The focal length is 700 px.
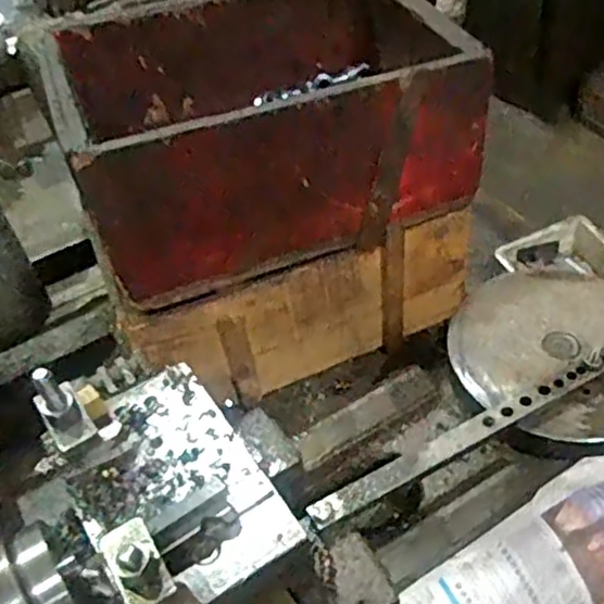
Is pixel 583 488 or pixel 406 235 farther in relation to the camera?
pixel 406 235

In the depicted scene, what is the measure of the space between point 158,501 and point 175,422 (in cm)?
6.2

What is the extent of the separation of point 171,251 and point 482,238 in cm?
47.8

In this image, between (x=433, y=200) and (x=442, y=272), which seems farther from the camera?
(x=442, y=272)

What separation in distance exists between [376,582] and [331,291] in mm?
307

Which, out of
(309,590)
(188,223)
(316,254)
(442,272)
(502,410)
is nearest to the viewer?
(309,590)

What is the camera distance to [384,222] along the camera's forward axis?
2.159ft

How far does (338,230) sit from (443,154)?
4.65 inches

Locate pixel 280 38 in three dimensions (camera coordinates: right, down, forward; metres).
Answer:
(-0.022, -0.289, 0.792)

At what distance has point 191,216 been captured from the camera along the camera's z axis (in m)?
0.583

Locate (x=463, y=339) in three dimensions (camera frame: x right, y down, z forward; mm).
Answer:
(138, 32, 588)

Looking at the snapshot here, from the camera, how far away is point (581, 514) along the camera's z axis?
22.79 inches

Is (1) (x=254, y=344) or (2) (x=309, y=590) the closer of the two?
(2) (x=309, y=590)

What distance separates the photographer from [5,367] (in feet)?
2.784

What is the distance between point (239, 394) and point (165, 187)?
0.260 m

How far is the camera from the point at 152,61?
0.732 m

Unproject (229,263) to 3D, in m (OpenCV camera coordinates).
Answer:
(-0.063, -0.033, 0.626)

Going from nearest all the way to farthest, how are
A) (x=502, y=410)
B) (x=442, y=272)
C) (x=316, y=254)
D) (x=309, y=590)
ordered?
(x=309, y=590) → (x=502, y=410) → (x=316, y=254) → (x=442, y=272)

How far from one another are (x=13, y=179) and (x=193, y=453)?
870 millimetres

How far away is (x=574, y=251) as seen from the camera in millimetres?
850

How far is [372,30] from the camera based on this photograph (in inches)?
30.16

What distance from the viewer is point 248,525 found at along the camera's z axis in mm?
437

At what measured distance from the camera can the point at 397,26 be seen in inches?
29.86
